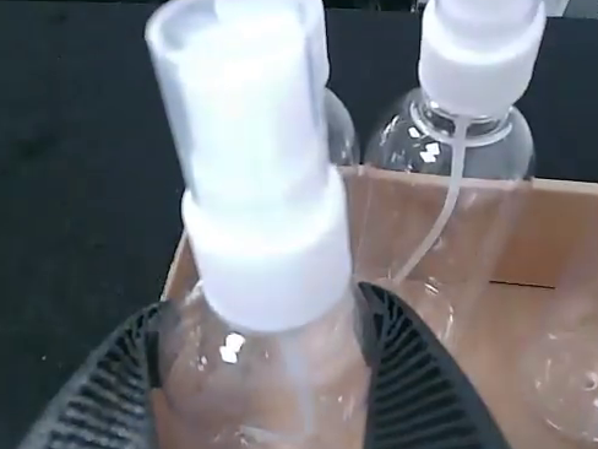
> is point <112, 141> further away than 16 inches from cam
No.
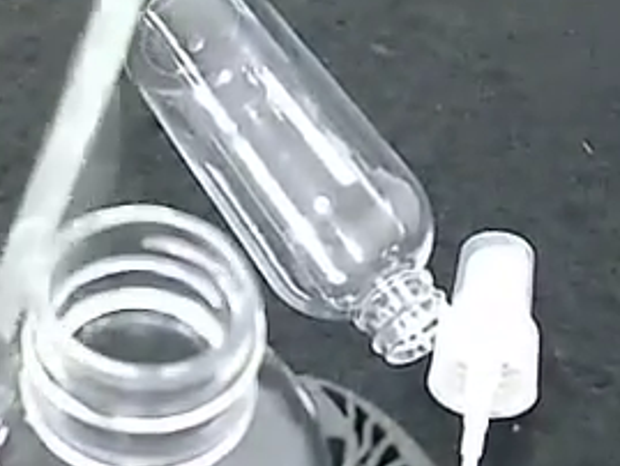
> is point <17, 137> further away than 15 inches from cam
No.
